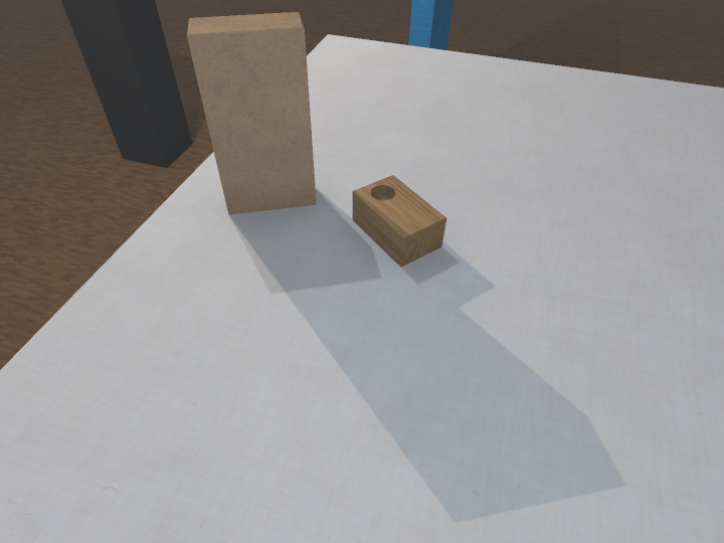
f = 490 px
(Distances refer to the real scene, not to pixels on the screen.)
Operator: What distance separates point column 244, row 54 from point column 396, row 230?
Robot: 164 mm
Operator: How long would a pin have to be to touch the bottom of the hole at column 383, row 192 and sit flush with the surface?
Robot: 9 mm
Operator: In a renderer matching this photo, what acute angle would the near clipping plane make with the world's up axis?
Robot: 46 degrees
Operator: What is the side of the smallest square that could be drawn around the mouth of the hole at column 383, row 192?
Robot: 21 mm
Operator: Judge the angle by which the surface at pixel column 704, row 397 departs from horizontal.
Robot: 0 degrees
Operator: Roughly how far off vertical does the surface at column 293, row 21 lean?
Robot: 90 degrees
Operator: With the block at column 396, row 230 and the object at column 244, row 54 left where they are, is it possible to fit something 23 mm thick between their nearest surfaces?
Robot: yes
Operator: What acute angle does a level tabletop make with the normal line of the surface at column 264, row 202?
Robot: 0 degrees
